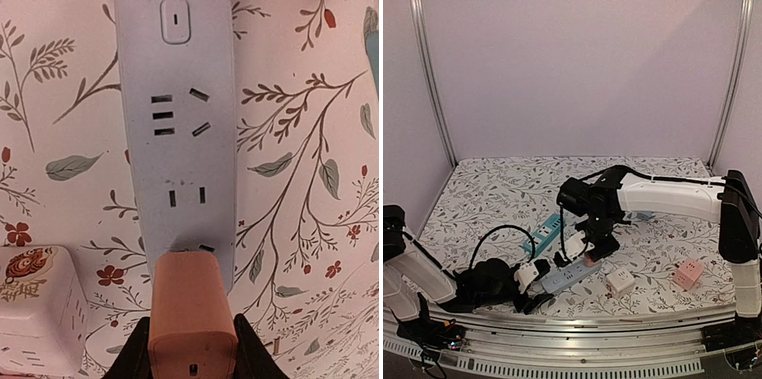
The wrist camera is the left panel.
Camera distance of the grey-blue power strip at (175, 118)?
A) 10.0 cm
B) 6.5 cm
A) 10.0 cm
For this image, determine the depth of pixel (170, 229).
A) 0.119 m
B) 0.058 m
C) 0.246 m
A) 0.119 m
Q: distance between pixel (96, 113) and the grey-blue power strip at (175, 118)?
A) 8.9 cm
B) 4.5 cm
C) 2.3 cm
B) 4.5 cm
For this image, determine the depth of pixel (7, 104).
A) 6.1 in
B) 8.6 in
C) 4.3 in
C) 4.3 in
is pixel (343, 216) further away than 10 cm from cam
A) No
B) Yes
B) Yes
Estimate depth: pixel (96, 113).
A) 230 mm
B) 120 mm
B) 120 mm
